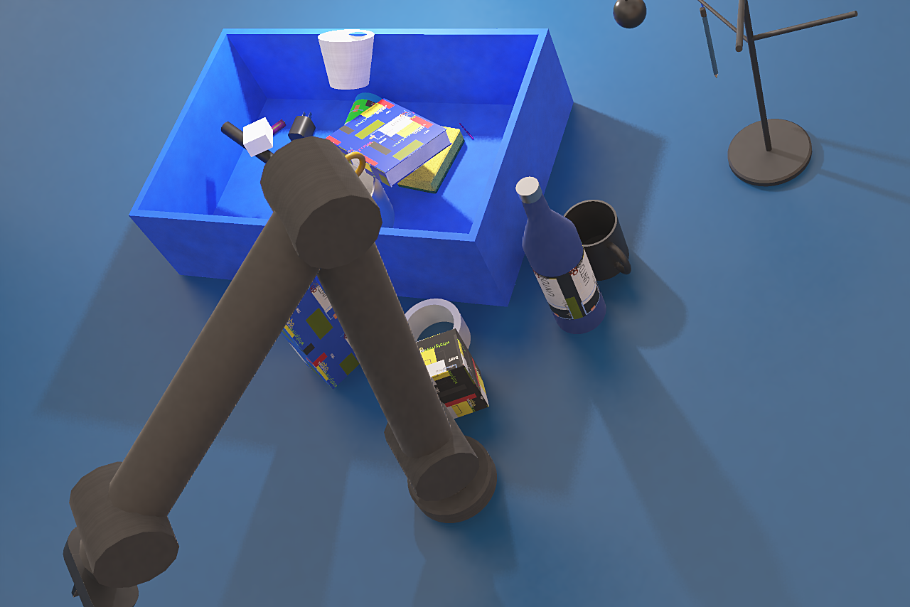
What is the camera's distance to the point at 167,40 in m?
2.476

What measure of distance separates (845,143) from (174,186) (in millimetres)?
1062

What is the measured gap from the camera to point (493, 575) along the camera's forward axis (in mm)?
1640

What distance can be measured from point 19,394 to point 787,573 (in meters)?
1.270

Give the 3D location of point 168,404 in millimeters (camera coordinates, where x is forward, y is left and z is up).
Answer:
(1292, 297, -105)

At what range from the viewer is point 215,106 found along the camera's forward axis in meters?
2.144

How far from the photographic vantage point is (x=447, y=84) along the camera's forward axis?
2.090 meters

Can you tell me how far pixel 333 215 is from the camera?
1209mm

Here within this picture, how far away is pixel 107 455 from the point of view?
1.950m

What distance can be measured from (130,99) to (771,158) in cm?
124.2

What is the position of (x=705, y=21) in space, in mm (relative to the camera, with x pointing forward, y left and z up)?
(1768, -355, 399)

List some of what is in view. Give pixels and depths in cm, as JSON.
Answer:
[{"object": "ball", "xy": [629, 13], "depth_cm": 157.6}, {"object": "box", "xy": [453, 373], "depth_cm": 169.9}]

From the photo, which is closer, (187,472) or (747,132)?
(187,472)

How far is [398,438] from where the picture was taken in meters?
1.581

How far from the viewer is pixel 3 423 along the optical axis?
2054 millimetres

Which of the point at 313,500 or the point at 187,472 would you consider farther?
the point at 313,500

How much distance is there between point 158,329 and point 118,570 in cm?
79.0
